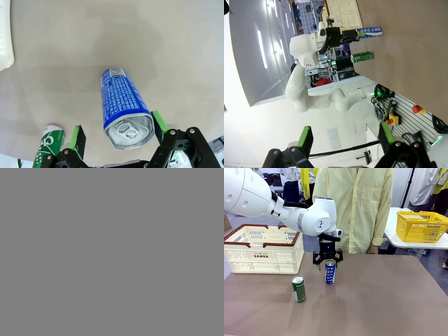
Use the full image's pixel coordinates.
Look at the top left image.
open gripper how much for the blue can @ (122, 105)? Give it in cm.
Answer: About 5.0 centimetres.
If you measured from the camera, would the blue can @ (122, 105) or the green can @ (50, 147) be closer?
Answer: The blue can.
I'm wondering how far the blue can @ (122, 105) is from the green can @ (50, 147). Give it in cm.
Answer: About 18.2 centimetres.
